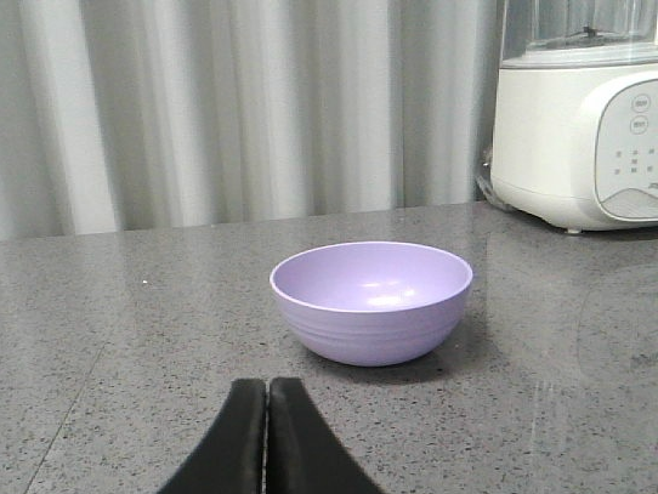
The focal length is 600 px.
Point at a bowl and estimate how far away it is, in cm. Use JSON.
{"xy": [373, 300], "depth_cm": 46.5}
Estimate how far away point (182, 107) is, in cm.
75.6
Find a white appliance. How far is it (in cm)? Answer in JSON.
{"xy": [577, 115], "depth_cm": 57.3}
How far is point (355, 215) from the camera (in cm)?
79.1
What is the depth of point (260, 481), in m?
0.09
